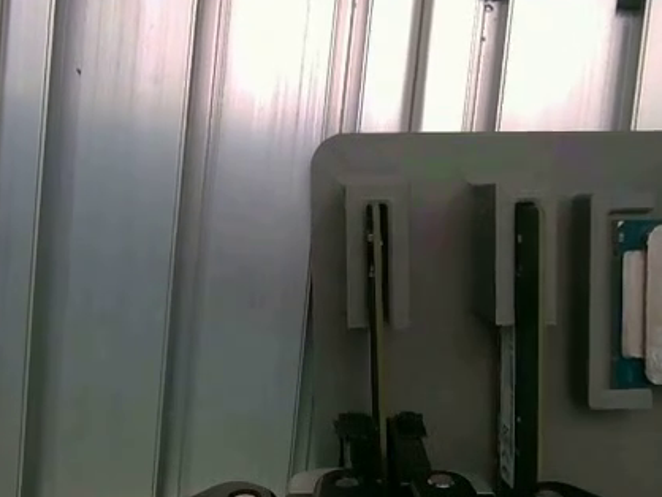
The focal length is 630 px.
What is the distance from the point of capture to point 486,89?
0.178 metres

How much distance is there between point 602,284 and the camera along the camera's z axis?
0.537 ft

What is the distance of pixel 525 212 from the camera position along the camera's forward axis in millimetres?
150

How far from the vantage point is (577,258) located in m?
0.171

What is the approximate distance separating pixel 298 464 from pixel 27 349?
0.086 metres

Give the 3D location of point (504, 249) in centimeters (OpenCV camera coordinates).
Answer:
(4.3, 0.0, 15.3)

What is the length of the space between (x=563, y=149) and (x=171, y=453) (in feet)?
0.469

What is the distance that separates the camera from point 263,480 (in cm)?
18.4

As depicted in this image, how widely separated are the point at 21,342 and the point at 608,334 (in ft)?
0.541

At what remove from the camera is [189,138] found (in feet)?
0.588

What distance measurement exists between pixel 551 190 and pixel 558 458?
0.251 feet

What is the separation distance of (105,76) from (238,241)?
0.197ft

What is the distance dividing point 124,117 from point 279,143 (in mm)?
45

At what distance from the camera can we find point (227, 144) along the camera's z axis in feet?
0.585

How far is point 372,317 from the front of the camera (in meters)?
0.153

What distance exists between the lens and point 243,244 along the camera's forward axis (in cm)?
18.0

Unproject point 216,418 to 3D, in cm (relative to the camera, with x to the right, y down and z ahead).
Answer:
(-3.3, 5.0, 18.4)

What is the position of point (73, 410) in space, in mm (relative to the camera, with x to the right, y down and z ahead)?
(-75, 47, 184)
